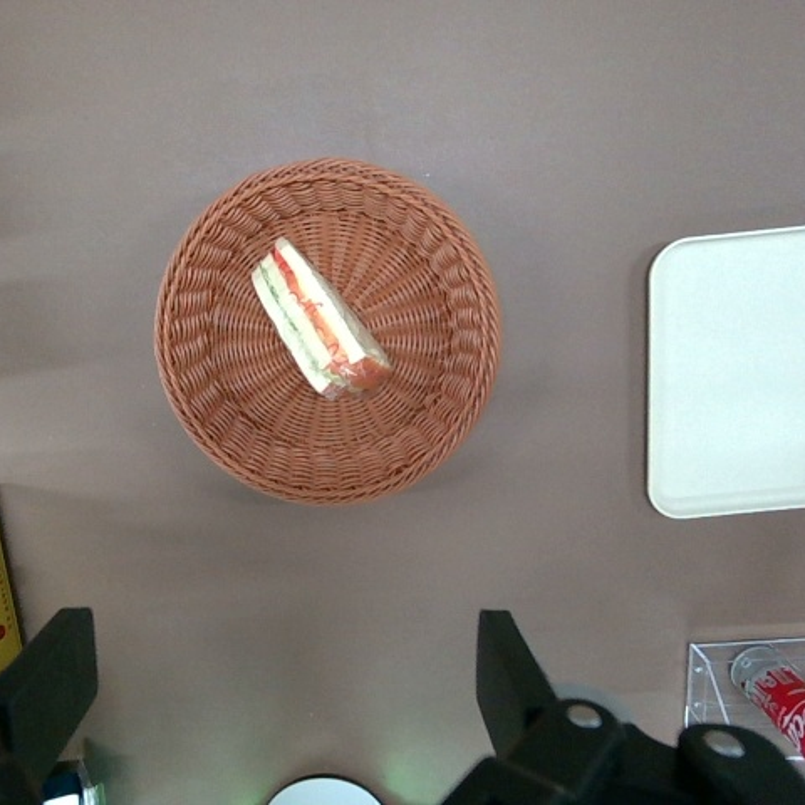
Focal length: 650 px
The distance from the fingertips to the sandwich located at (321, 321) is 35.4 centimetres.
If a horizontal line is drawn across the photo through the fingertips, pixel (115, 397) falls above it.
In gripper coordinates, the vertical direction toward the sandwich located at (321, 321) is up.
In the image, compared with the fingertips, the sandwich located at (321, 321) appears higher.
